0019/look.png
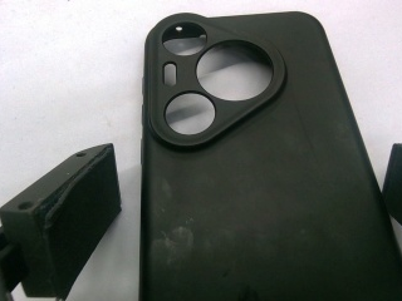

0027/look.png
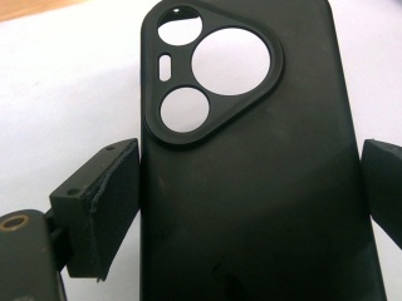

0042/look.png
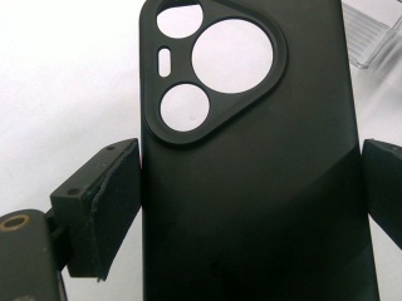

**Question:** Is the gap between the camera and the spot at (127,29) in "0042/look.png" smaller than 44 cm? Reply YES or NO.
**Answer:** YES.

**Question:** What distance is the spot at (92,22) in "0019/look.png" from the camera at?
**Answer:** Estimated at 13.6 cm.

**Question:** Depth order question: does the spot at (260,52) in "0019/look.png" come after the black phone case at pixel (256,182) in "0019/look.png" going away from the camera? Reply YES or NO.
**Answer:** YES.

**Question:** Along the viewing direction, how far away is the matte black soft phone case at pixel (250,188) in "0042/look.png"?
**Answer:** Roughly 8.1 cm from the viewpoint.

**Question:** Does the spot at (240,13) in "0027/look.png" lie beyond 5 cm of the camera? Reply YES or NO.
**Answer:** YES.

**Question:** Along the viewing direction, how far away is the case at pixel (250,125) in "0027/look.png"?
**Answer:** The camera is 8.5 cm from the case at pixel (250,125) in "0027/look.png".

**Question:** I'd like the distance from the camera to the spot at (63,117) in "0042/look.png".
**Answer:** The camera is 21.9 cm from the spot at (63,117) in "0042/look.png".

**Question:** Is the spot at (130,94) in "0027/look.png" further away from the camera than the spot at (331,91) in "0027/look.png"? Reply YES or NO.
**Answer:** YES.

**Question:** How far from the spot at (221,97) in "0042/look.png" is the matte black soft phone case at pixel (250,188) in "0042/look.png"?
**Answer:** I'd say 2.9 cm.

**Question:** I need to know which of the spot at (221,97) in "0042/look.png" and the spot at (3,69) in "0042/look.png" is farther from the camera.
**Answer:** The spot at (3,69) in "0042/look.png", I'd say.

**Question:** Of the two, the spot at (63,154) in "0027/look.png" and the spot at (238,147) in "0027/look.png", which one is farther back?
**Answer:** The spot at (63,154) in "0027/look.png" is the farther one.

